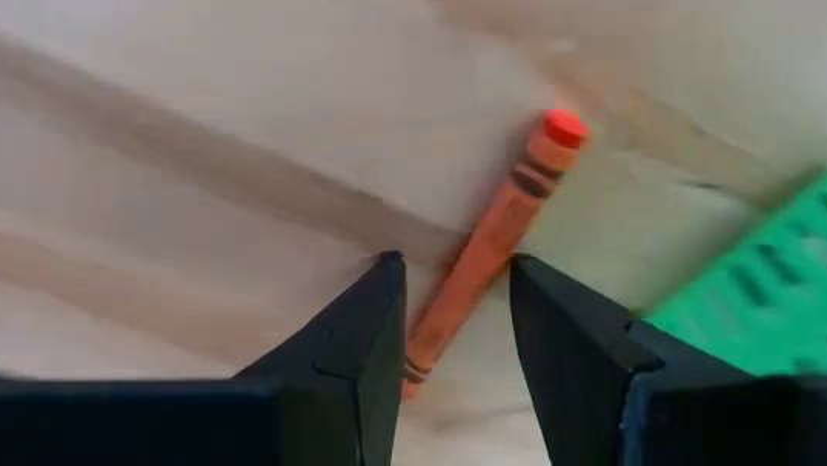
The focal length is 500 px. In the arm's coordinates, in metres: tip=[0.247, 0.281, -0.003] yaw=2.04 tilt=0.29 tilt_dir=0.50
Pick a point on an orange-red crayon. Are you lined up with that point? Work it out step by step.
Orange-red crayon: pixel (486, 251)
Going straight down, the gripper lands at: (464, 273)
Offset right in the image ≈ 0.005 m
Offset up in the image ≈ 0.007 m
Image right, in the arm's axes = (cos(yaw), sin(yaw)) = (cos(2.04), sin(2.04)) = (-0.452, 0.892)
Image up, in the arm's axes = (-sin(yaw), cos(yaw)) = (-0.892, -0.452)
Move = offset right × image right + offset up × image up = 0.005 × (-0.452, 0.892) + 0.007 × (-0.892, -0.452) = (-0.009, 0.001) m
Goal = tip + move = (0.247, 0.281) + (-0.009, 0.001) = (0.238, 0.282) m
Length of the move = √((-0.009)² + 0.001²) = 0.009 m
Lined up (within 0.02 m)? 0.009 < 0.02, so yes
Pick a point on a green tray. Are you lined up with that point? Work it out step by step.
Green tray: pixel (777, 282)
Going straight down, the gripper lands at: (464, 273)
Offset right in the image ≈ 0.060 m
Offset up in the image ≈ 0.009 m
Image right, in the arm's axes = (cos(yaw), sin(yaw)) = (cos(2.04), sin(2.04)) = (-0.452, 0.892)
Image up, in the arm's axes = (-sin(yaw), cos(yaw)) = (-0.892, -0.452)
Move = offset right × image right + offset up × image up = 0.060 × (-0.452, 0.892) + 0.009 × (-0.892, -0.452) = (-0.035, 0.049) m
Goal = tip + move = (0.247, 0.281) + (-0.035, 0.049) = (0.212, 0.330) m
Length of the move = √((-0.035)² + 0.049²) = 0.060 m
Lined up (within 0.02 m)? 0.060 ≥ 0.02, so no
